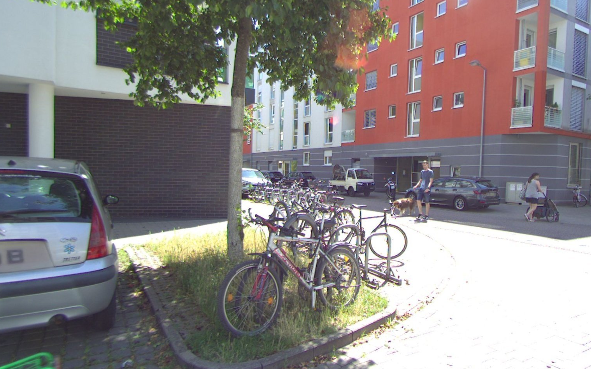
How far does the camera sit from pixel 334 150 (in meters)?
33.3

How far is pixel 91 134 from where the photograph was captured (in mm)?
10213

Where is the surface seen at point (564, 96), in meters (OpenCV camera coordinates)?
(14.06, -4.41, 19.30)

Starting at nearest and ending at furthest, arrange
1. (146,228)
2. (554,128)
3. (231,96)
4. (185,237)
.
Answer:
(231,96)
(185,237)
(146,228)
(554,128)

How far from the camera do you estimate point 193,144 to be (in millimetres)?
10596

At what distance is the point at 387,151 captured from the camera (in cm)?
2655

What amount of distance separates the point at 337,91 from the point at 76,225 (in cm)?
276

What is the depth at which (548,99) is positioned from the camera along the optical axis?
2104 cm

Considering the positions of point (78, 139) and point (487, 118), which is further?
point (487, 118)

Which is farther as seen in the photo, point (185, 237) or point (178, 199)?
point (178, 199)

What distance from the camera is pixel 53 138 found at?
33.2ft

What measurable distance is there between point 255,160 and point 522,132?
3430 cm

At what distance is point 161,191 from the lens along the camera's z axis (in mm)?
10617

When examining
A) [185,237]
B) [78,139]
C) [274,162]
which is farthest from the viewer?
[274,162]

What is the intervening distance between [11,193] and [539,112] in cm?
2127

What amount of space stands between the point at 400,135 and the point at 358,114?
5.05 m

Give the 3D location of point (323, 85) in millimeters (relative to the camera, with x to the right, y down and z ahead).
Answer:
(300, -1008, 4049)

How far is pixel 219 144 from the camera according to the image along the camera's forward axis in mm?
10727

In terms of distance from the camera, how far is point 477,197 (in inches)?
626

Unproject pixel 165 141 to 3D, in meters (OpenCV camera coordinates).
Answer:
(-3.47, -1.12, 10.52)

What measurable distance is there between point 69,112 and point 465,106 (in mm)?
19440

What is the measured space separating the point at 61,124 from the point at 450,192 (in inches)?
580

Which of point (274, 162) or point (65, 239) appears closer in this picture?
point (65, 239)
